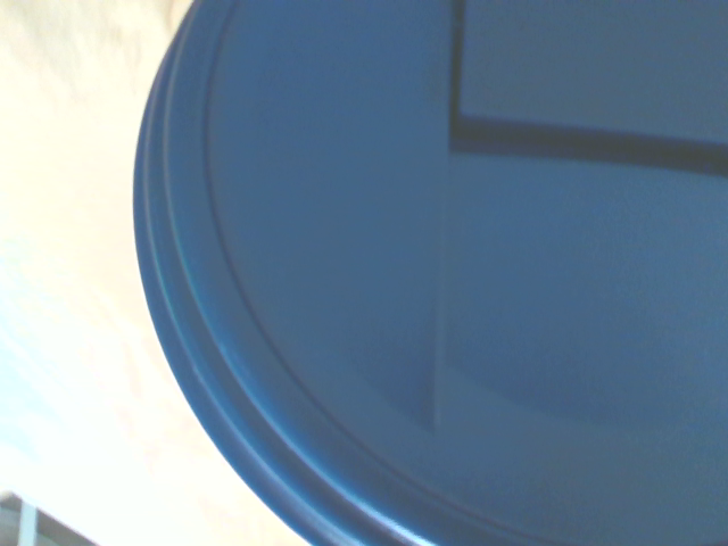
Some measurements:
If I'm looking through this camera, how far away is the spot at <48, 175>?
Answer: It's 13.7in away.
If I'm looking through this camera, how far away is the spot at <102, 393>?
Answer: It's 17.2in away.
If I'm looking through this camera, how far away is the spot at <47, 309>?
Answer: It's 15.3in away.
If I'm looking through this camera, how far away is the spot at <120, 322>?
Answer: It's 16.1in away.
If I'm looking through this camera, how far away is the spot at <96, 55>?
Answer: It's 12.4in away.
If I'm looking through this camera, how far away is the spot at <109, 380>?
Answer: It's 17.0in away.
